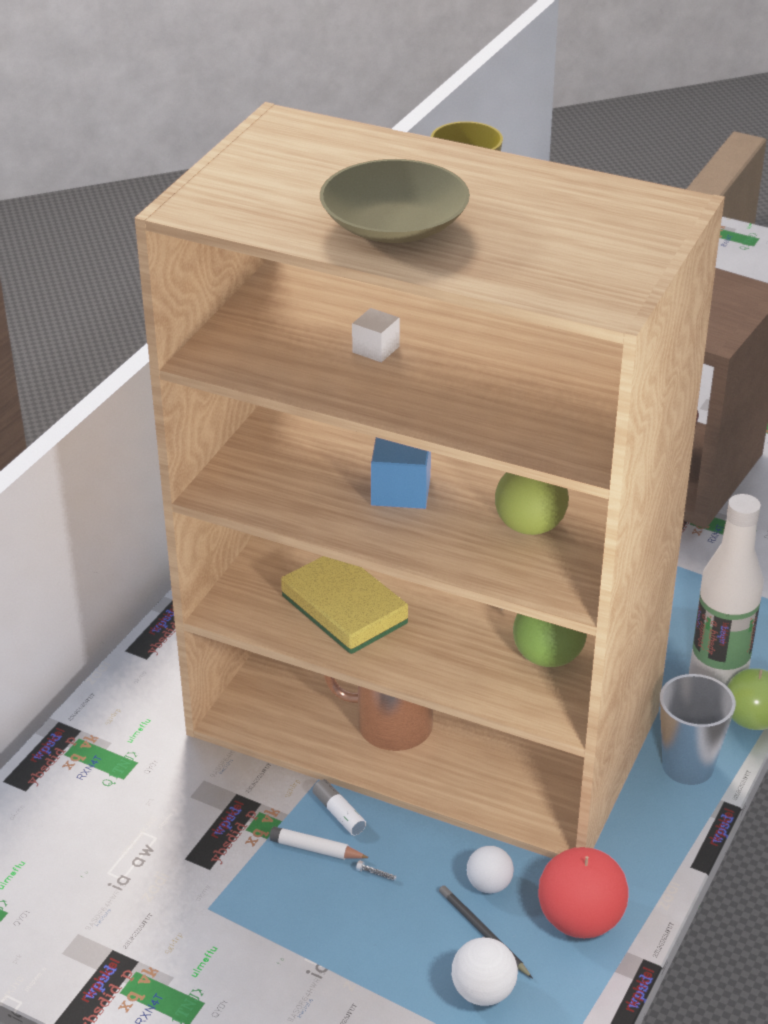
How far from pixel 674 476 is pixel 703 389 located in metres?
0.727

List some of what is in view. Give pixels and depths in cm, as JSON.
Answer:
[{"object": "cup", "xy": [693, 726], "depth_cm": 171.6}, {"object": "bottle", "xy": [729, 597], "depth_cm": 178.9}]

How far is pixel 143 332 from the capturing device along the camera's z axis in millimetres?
3513

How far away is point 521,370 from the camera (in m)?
1.553

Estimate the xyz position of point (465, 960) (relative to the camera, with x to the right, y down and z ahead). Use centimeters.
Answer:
(6.9, 38.2, 155.4)

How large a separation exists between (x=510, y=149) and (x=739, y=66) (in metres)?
1.973

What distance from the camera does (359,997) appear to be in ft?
5.203

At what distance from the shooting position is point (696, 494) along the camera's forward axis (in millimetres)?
2113

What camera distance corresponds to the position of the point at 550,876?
5.288 ft

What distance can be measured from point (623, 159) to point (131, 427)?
95.47 inches

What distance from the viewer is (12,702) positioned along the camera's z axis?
182.5cm

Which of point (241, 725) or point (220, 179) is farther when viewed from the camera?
point (241, 725)

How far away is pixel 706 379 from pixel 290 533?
2.912 ft

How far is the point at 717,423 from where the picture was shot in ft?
6.558

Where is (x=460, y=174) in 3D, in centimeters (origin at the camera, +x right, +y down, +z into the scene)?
(6.4, -28.2, 152.3)

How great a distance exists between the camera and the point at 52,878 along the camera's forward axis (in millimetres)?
1690

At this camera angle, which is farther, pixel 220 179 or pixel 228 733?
pixel 228 733

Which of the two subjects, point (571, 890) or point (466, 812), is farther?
point (466, 812)
